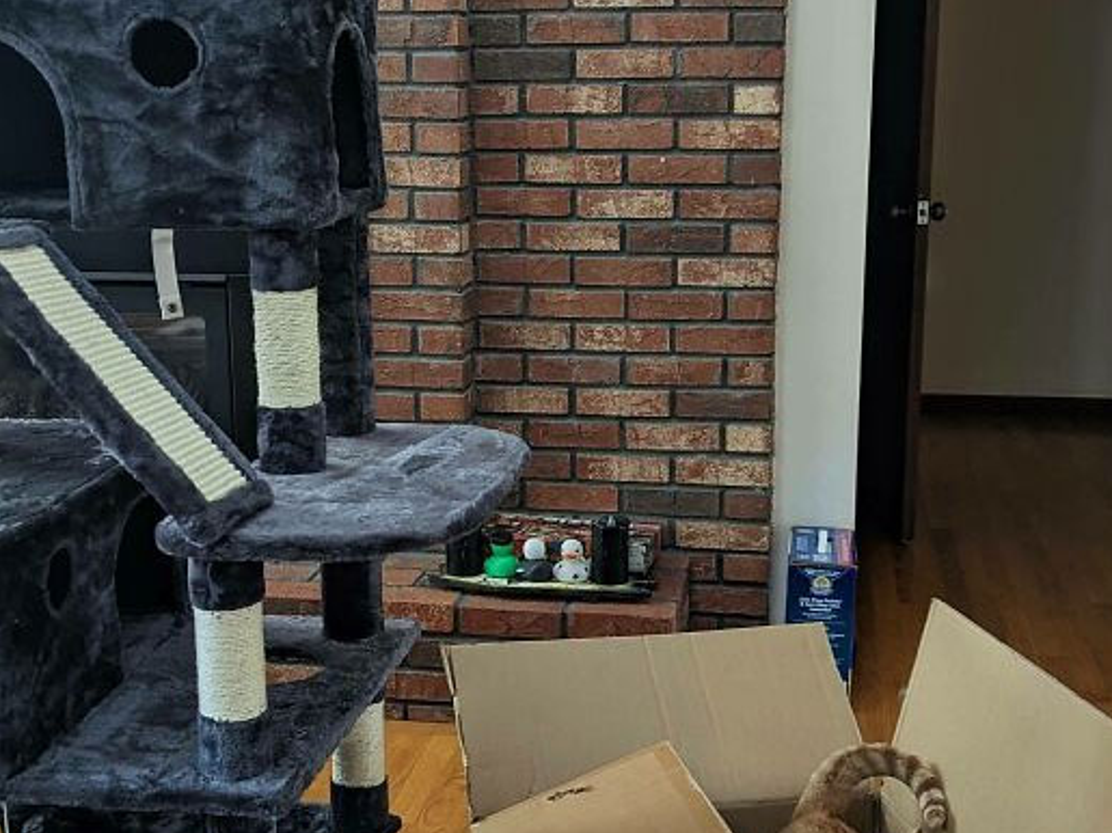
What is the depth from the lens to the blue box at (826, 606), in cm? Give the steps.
Edge pixels: (851, 531), (848, 689)
Actual size across the line of sight ≈ 29.5 cm
Size in the image = √((851 - 848)² + (689 - 531)²) = 158 px
Focal length ≈ 1790 px
Depth = focal length × actual size / size in the image = 1790 × 29.5 / 158 = 334.2 cm
